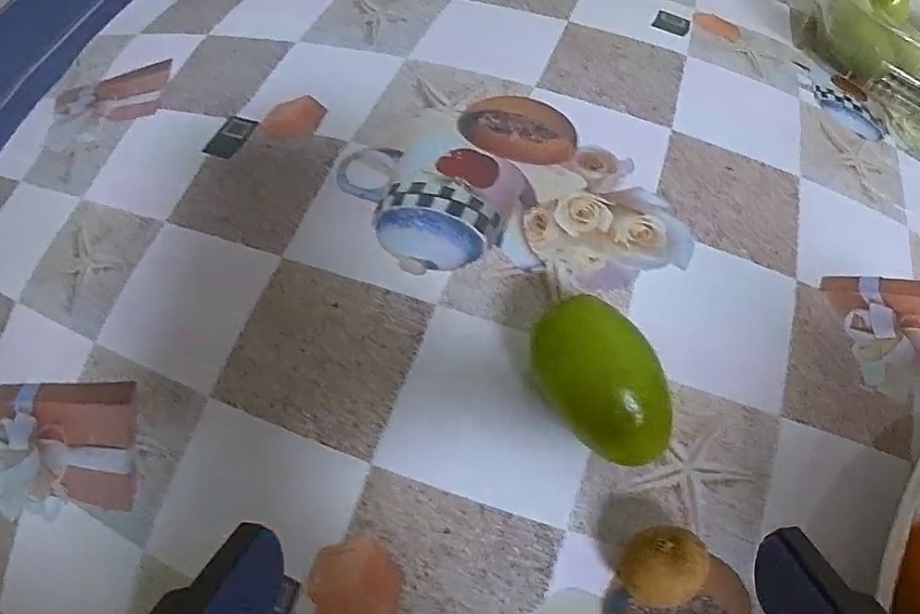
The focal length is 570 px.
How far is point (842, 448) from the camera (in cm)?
19.1
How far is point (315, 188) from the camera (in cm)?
22.1
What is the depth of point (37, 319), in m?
0.192
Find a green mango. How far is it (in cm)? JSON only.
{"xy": [602, 392], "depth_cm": 16.4}
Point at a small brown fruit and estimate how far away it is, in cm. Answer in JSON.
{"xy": [663, 564], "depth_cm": 15.3}
